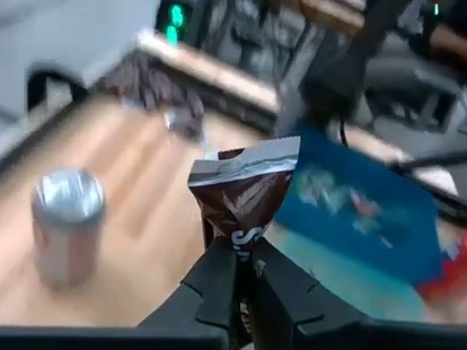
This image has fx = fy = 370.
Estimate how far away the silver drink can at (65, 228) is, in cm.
31.4
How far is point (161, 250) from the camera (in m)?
0.459
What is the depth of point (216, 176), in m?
0.101
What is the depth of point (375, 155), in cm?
74.9
